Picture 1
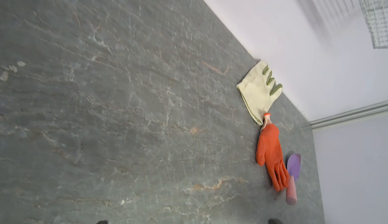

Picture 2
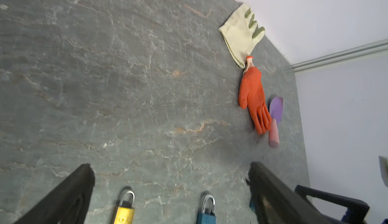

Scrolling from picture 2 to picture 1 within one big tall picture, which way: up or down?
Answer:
Up
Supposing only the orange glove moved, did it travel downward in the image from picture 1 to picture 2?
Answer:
No
